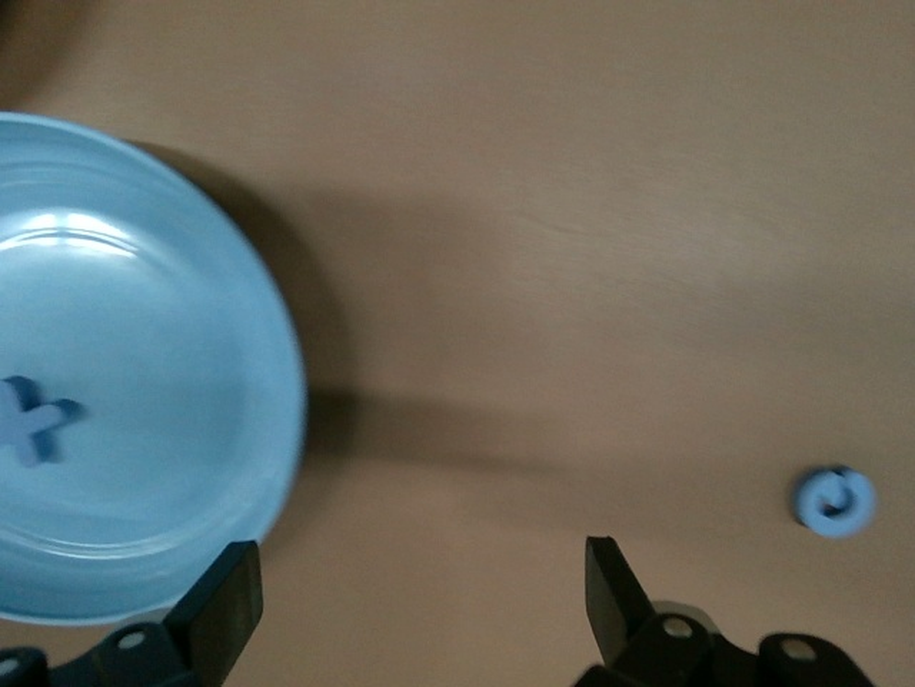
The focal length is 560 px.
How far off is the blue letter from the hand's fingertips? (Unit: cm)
19.6 centimeters
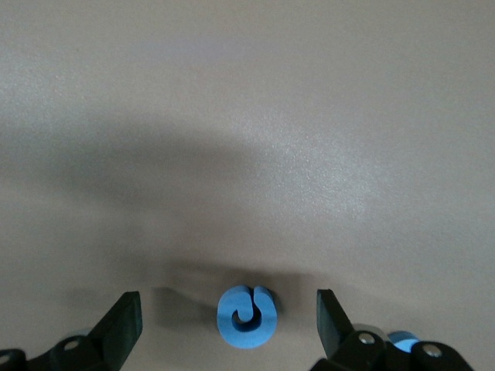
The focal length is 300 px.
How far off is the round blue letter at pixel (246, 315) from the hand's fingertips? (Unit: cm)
1.5 centimeters
